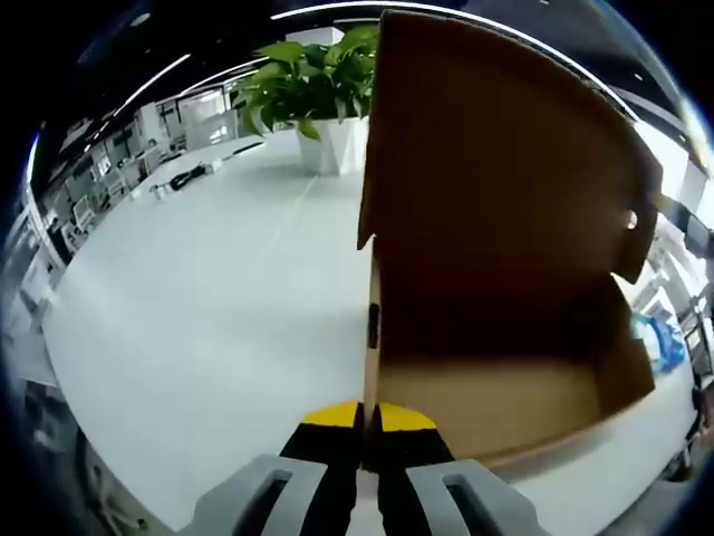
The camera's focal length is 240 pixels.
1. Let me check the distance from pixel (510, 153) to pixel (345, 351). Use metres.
0.211
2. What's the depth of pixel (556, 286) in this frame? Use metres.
0.185
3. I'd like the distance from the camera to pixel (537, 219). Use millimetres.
151
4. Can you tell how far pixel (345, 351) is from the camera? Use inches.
8.4
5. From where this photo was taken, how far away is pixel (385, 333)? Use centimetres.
20.4
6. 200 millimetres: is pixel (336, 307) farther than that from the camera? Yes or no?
Yes
